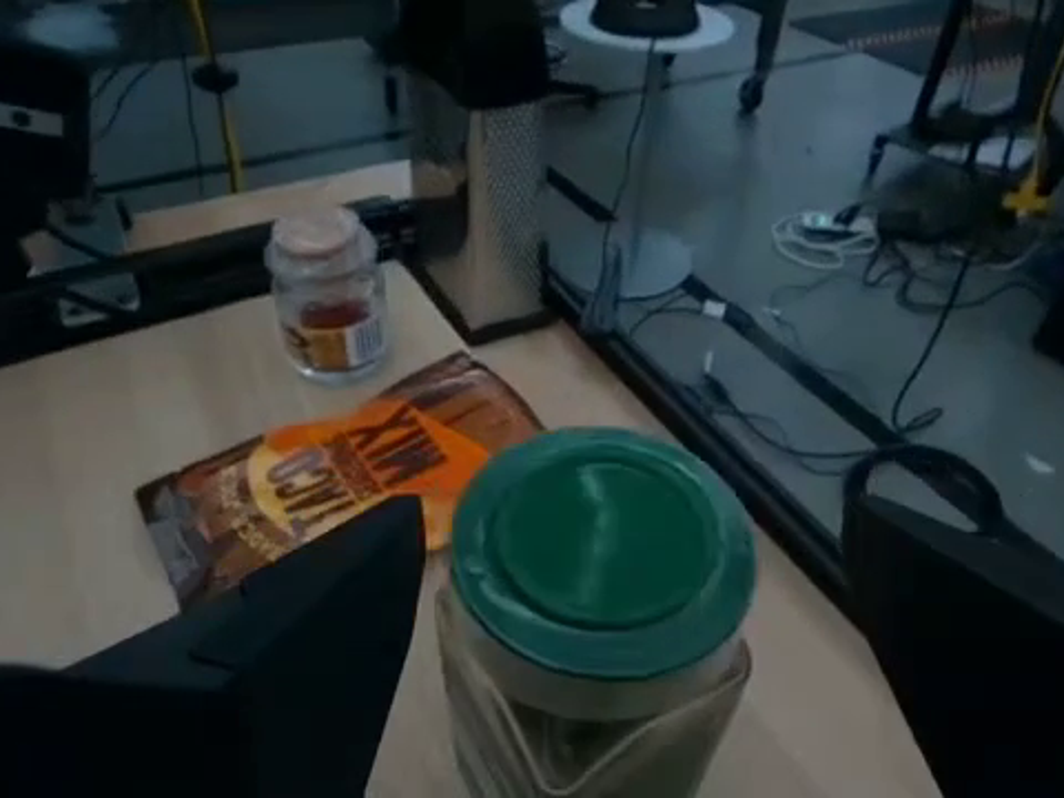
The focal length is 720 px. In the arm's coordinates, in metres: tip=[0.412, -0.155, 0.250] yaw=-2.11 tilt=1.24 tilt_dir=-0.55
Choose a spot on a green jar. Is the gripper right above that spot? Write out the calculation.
Green jar: at (599, 553)
Going straight down, the gripper lands at: (636, 524)
Error right in the picture: about -0.006 m
Error up in the picture: about -0.009 m
Picture right, in the arm's axes = (cos(yaw), sin(yaw)) = (cos(-2.11), sin(-2.11)) = (-0.513, -0.858)
Picture up, in the arm's axes = (-sin(yaw), cos(yaw)) = (0.858, -0.513)
Move = error right * picture right + error up * picture up = -0.006 * (-0.513, -0.858) + (-0.009) * (0.858, -0.513) = (-0.005, 0.010) m
Goal = tip + move = (0.412, -0.155) + (-0.005, 0.010) = (0.407, -0.145) m
Distance to move = sqrt((-0.005)^2 + 0.010^2) = 0.011 m
Lined up (within 0.02 m)? 0.011 < 0.02, so yes
